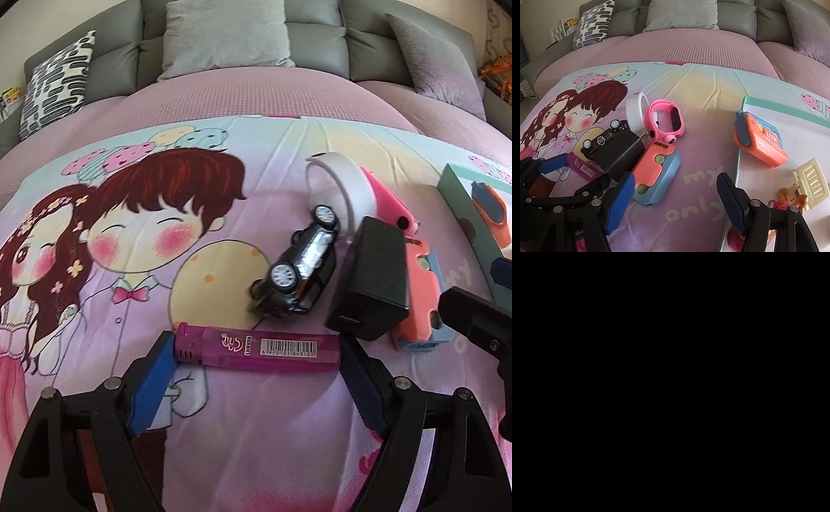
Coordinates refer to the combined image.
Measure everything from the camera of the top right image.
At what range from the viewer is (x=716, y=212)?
117 millimetres

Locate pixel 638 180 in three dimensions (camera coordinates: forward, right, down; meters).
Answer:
(0.130, -0.036, 0.053)

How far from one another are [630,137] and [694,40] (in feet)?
1.51

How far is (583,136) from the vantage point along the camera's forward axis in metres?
0.20

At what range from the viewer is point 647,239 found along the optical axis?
0.10 m

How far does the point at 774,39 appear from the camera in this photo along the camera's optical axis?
565 millimetres

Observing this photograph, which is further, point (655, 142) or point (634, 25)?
point (634, 25)

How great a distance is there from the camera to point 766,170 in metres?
0.13

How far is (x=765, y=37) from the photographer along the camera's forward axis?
0.60 meters

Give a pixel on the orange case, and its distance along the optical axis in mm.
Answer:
[761, 143], 110 mm

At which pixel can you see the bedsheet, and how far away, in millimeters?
[695, 187], 137 millimeters

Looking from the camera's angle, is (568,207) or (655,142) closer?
(568,207)

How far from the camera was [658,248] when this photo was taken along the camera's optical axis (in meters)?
0.10

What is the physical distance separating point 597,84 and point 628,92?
0.11 metres

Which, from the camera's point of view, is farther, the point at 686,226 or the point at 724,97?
the point at 724,97

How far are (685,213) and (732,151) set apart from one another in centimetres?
8.8

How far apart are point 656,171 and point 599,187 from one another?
0.211 ft

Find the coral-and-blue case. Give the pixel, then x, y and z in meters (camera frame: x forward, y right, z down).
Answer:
(656, 169), at (0.137, -0.018, 0.043)

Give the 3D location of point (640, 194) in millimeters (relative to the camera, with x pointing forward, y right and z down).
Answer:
(121, -33, 64)

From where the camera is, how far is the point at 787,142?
0.490 ft
